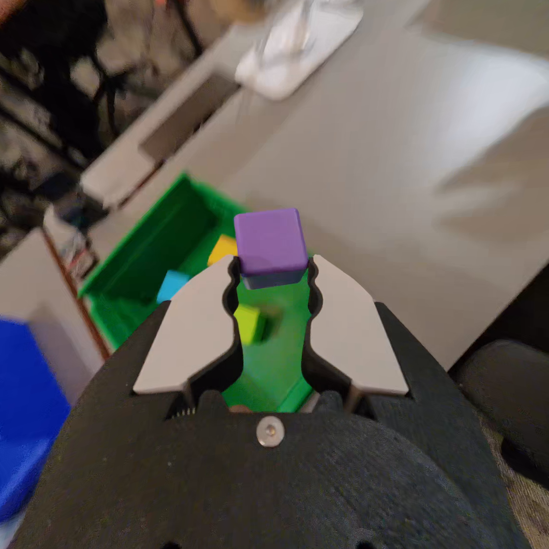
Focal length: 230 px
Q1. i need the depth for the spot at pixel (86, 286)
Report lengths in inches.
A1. About 11.7 inches from the camera.

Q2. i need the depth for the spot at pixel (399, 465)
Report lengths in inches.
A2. About 1.8 inches from the camera.

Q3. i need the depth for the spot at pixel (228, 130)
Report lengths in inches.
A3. About 18.1 inches from the camera.

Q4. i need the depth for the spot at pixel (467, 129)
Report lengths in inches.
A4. About 13.1 inches from the camera.

